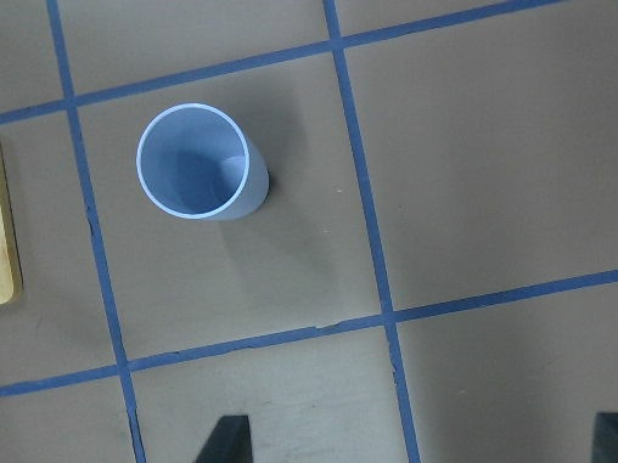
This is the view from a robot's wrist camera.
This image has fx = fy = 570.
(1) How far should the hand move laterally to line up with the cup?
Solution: It's 6.5 inches to the left.
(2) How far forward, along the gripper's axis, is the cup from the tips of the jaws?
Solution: 12.8 inches or so.
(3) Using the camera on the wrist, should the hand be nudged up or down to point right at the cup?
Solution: Move the hand up.
